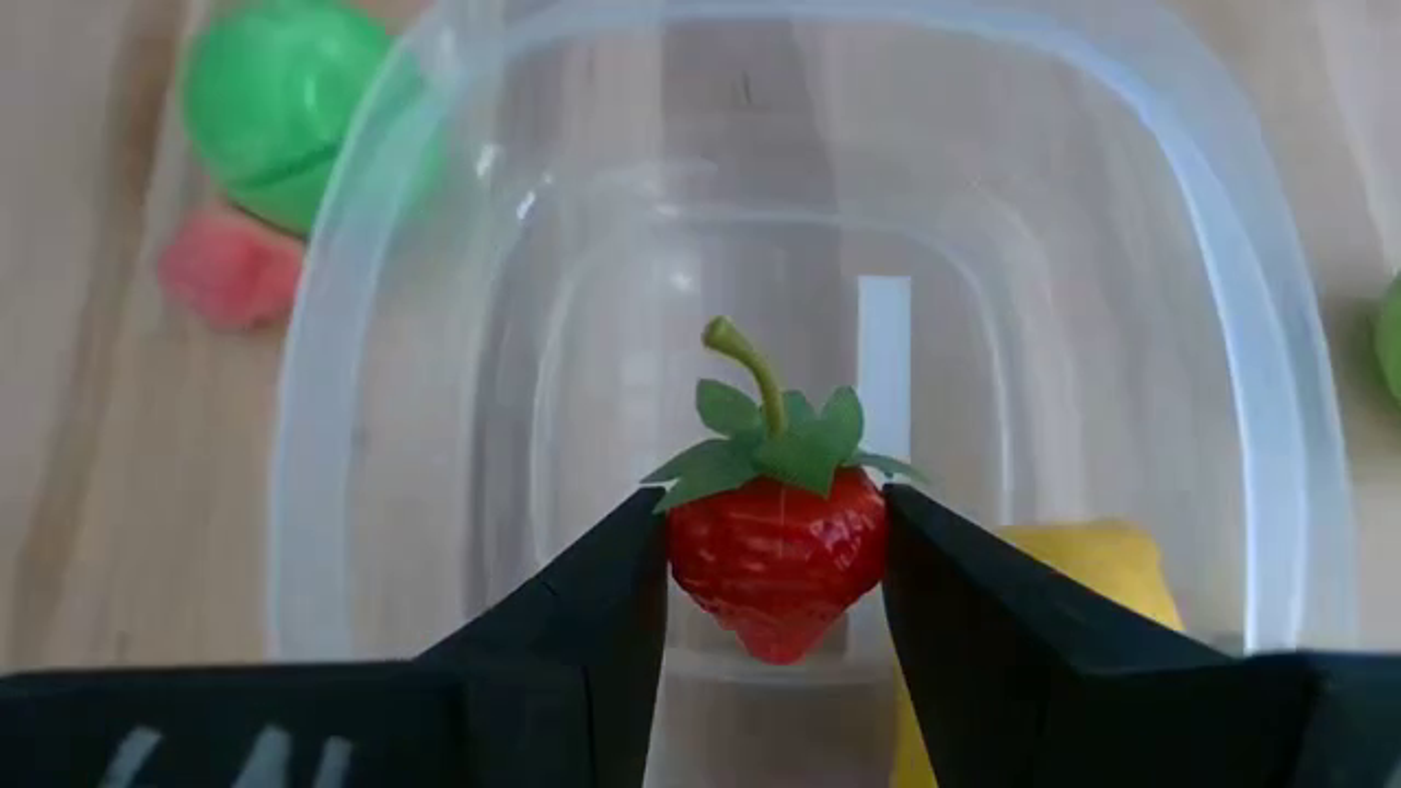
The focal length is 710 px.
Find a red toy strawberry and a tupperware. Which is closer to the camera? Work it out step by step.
Red toy strawberry: pixel (771, 504), depth: about 9.4 cm
Tupperware: pixel (951, 184), depth: about 18.1 cm
Depths: 9.4 < 18.1
Answer: red toy strawberry
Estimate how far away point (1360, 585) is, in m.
0.155
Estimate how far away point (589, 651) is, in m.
0.062
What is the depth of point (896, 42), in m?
0.193
